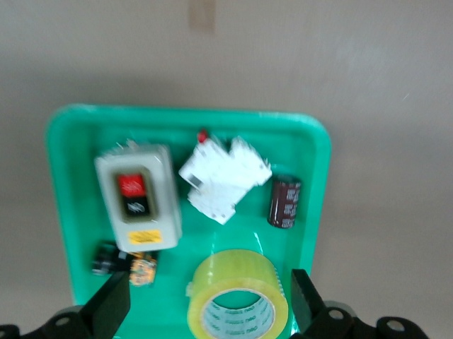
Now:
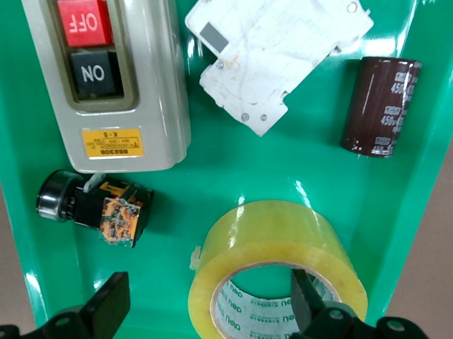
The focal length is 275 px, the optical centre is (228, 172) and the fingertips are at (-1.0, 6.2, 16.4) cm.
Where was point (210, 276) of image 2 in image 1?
[199, 300]
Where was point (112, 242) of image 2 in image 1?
[138, 285]
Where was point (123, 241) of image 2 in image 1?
[145, 284]
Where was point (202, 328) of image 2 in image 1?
[196, 331]
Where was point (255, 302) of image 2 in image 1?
[228, 312]
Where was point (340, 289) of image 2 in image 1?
[272, 299]
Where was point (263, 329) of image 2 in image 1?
[233, 328]
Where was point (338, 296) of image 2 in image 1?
[272, 304]
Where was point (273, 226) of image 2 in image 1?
[233, 269]
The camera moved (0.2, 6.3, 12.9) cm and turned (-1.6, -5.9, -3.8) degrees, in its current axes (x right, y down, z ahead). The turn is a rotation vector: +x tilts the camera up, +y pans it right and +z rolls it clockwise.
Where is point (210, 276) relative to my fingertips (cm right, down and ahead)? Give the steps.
Same point in image 1: (199, 300)
Lens distortion: small
Corrected for the turn = (199, 300) rotated by (1.6, 5.9, 3.8) degrees = (220, 289)
Disparity in y = 289 - 276 = 13 px
Pixels from centre = 289 - 172 = 117 px
Depth = (focal length × move down - pixels from centre × move ahead) / disparity = (275 × 6.3 - 117 × 12.9) / 13 = (1732.5 - 1509.3) / 13 = 223.2 / 13 = 17.2 cm
Right of the camera = (x - centre x) × depth / focal length = (210 - 228) × 17.2 / 275 = -1.1 cm
Down from the camera = (y - centre y) × depth / focal length = (276 - 172) × 17.2 / 275 = 6.5 cm
Offset = (right, down, depth) - fingertips = (-1.1, 6.5, 17.2) - (-1.0, 6.2, 16.4) = (-0.1, 0.3, 0.8) cm
If I closed now, would that point be between the fingertips? yes
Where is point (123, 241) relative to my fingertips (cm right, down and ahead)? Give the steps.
Same point in image 1: (145, 284)
Lens distortion: small
Corrected for the turn = (145, 284) rotated by (1.6, 5.9, 3.8) degrees = (169, 268)
Disparity in x = 169 - 123 = 46 px
Pixels from centre = 169 - 228 = -59 px
Depth = (focal length × move right - pixels from centre × move ahead) / disparity = (275 × 0.2 - (-59) × 12.9) / 46 = (55 - (-761.1)) / 46 = 816.1 / 46 = 17.7 cm
Right of the camera = (x - centre x) × depth / focal length = (123 - 228) × 17.7 / 275 = -6.8 cm
Down from the camera = (y - centre y) × depth / focal length = (241 - 172) × 17.7 / 275 = 4.4 cm
Offset = (right, down, depth) - fingertips = (-6.8, 4.4, 17.7) - (-1.0, 6.2, 16.4) = (-5.8, -1.8, 1.3) cm
If I closed now, would that point be between the fingertips? no
